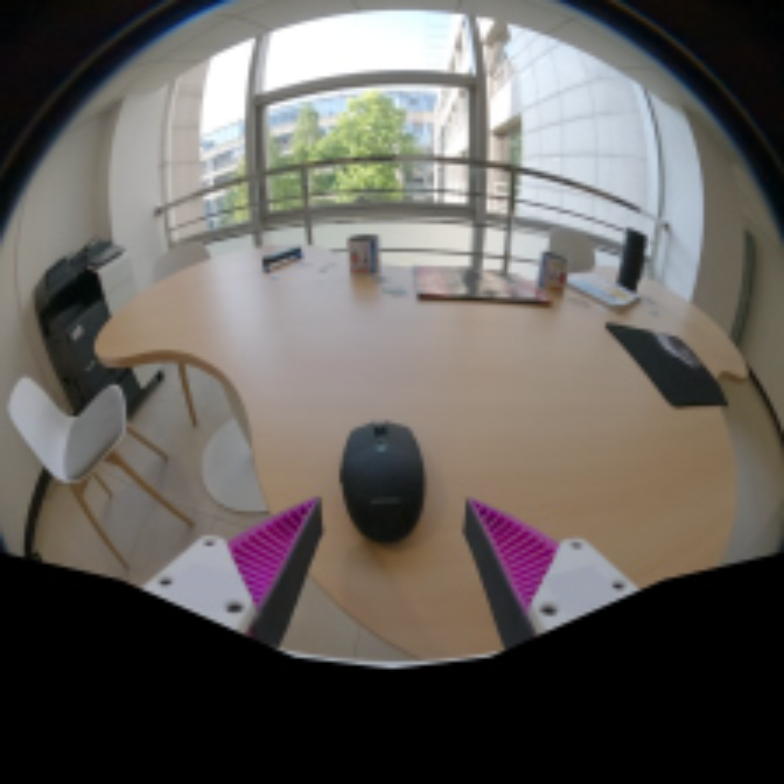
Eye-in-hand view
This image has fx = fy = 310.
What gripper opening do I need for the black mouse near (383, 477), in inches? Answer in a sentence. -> The true width of the black mouse near (383, 477) is 2.2 in.
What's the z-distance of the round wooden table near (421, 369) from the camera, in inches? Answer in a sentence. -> The depth of the round wooden table near (421, 369) is 14.7 in.
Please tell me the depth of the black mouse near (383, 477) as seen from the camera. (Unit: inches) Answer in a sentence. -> The camera is separated from the black mouse near (383, 477) by 8.4 in.
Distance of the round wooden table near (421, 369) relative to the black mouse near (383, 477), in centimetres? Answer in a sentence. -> The Euclidean distance from the black mouse near (383, 477) to the round wooden table near (421, 369) measures 18.8 cm.
